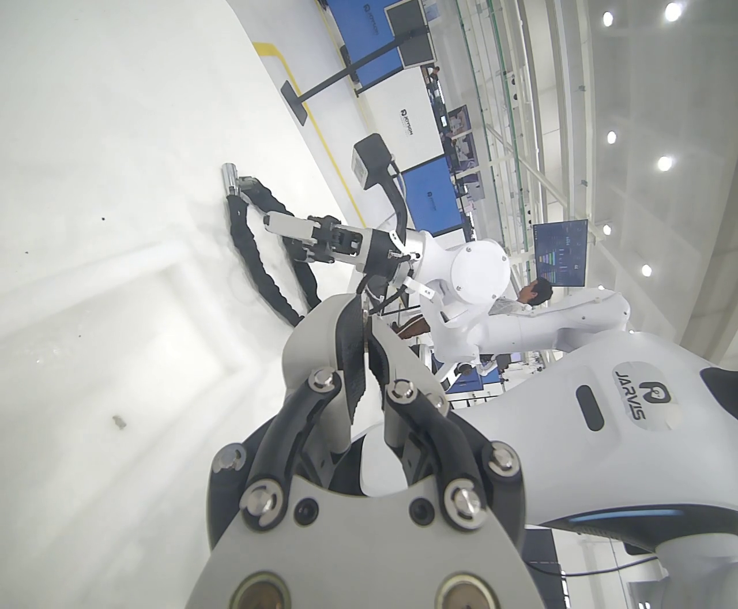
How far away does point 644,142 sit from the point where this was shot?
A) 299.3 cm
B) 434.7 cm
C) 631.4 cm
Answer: A
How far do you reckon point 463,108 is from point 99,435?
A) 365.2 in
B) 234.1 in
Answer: B
